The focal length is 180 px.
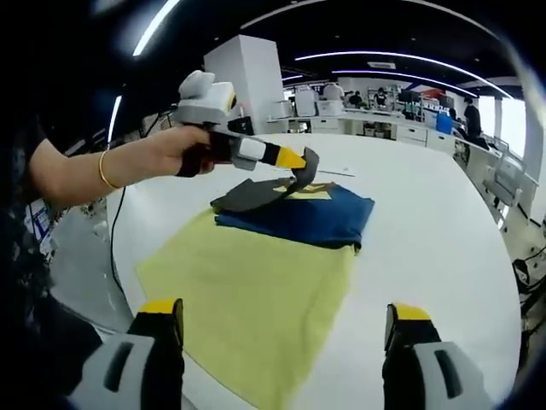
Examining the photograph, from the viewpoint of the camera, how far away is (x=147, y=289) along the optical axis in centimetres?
23.7

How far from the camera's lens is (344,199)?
0.358 meters

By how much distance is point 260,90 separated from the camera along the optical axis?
2.431 metres

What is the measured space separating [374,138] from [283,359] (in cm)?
103.1

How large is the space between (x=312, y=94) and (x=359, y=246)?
247.3cm

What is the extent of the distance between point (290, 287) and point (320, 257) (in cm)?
6.4

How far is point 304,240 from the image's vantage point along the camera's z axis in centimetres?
28.4

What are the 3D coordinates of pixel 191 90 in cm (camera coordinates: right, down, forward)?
(-10.5, -15.1, 15.0)

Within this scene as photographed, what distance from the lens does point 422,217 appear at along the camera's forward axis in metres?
0.281

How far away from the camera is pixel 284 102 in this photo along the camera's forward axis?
7.530 feet

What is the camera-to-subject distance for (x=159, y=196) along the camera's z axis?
583 millimetres

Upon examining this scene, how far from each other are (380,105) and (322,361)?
20.738ft

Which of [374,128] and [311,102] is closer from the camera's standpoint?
[311,102]

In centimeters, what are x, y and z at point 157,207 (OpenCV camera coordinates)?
(-42.4, -4.3, 50.8)

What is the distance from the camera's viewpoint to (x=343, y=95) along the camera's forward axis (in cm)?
349.5

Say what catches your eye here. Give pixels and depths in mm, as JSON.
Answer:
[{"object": "yellow template", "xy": [256, 299], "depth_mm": 212}]

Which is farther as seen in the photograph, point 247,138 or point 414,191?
point 414,191

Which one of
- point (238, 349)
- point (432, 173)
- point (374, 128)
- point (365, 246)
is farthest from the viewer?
point (374, 128)
